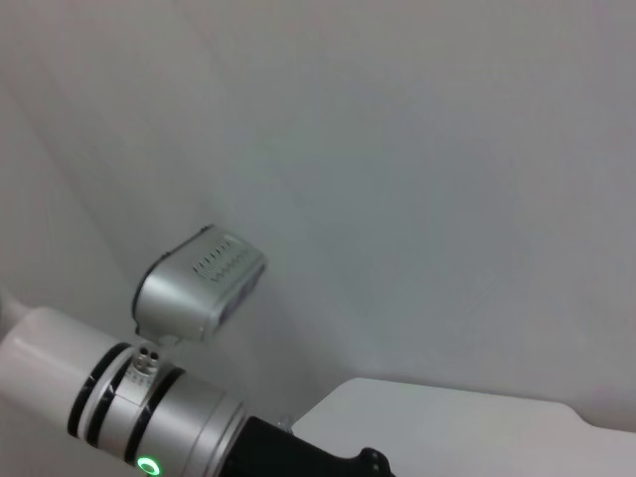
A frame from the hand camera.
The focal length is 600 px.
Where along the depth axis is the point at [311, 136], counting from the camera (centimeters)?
~64.6 cm
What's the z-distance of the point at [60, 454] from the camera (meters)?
~1.407 m
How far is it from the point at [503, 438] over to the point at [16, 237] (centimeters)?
~113.9 cm
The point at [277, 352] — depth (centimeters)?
~101.7 cm
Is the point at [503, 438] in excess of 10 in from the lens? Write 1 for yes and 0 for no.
1
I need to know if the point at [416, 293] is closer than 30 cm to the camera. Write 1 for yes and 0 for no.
0
